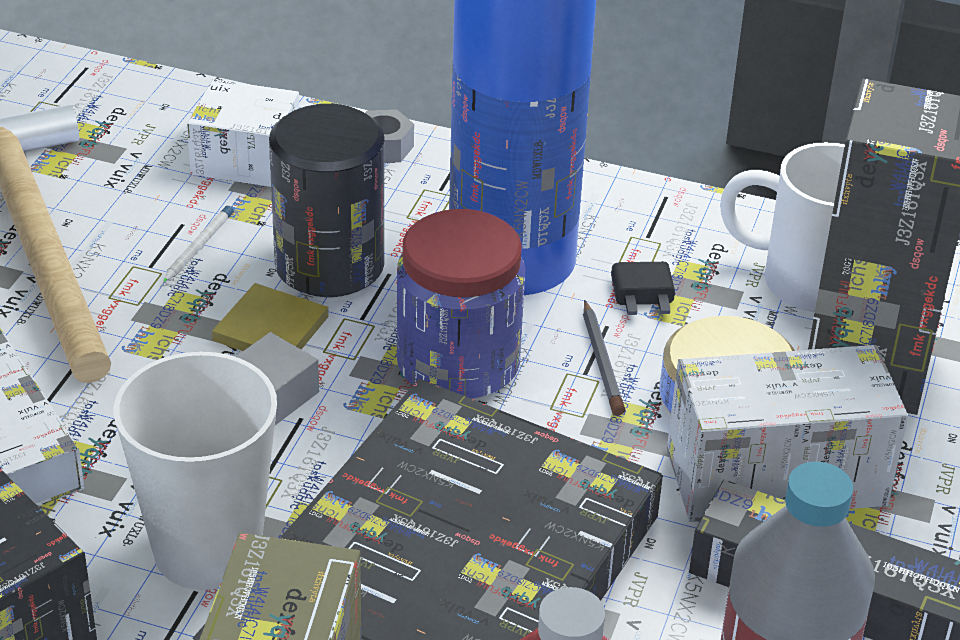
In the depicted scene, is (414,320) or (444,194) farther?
(444,194)

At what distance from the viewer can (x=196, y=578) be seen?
1117mm

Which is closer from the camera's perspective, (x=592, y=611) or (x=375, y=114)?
(x=592, y=611)

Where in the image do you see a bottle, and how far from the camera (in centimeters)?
(802,567), 93.8 centimeters

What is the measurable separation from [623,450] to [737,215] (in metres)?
0.26

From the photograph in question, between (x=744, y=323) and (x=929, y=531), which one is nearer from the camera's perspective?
(x=929, y=531)

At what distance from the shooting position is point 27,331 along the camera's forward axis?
4.236 ft

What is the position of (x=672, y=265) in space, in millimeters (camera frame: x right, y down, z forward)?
(132, -37, 1364)

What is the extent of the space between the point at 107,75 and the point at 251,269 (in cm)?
26.6

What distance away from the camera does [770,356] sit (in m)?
1.18

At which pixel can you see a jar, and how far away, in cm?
(460, 302), 119.8 cm

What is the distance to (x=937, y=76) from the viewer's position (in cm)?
284.1

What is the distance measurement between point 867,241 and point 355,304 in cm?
34.3

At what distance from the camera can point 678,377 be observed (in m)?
1.18

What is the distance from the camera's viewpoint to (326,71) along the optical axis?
3155 millimetres

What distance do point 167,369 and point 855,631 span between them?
40.1cm

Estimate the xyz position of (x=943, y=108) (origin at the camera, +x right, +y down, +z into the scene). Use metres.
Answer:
(0.272, -0.124, 1.172)

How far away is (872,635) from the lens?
43.65 inches

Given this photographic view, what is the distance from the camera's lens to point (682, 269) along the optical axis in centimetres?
136.1
